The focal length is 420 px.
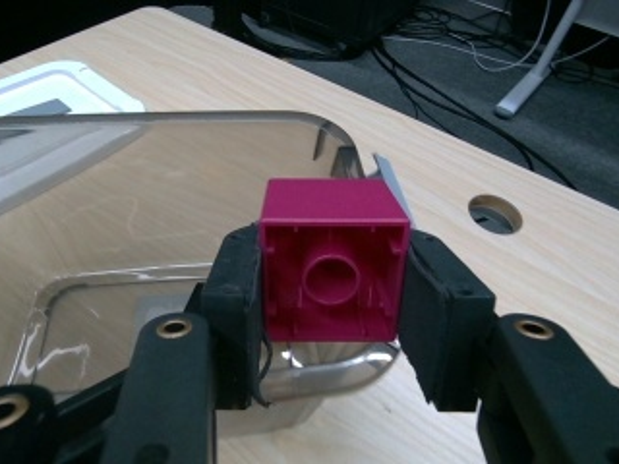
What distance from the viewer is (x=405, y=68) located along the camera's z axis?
1791 mm

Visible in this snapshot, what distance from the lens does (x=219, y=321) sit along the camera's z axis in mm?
72

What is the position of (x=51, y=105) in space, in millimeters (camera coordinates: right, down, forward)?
(-268, -131, 421)

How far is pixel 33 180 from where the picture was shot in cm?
24.7

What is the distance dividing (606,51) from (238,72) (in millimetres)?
2004

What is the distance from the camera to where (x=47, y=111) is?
415mm

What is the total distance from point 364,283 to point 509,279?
0.298 m

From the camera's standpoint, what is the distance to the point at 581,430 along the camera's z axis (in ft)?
0.164

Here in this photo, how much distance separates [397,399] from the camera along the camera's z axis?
0.279m

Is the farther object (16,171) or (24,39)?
(24,39)

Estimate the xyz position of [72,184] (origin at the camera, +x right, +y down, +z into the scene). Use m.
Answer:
(-0.149, -0.030, 0.257)

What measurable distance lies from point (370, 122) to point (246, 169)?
0.790 feet

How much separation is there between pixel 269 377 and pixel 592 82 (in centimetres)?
223.8

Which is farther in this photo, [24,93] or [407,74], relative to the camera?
[407,74]

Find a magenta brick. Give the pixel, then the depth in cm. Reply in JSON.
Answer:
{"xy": [331, 271], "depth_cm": 9.6}

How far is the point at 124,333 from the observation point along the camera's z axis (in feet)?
0.933

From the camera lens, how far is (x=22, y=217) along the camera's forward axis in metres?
0.261

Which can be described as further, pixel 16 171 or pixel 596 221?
pixel 596 221
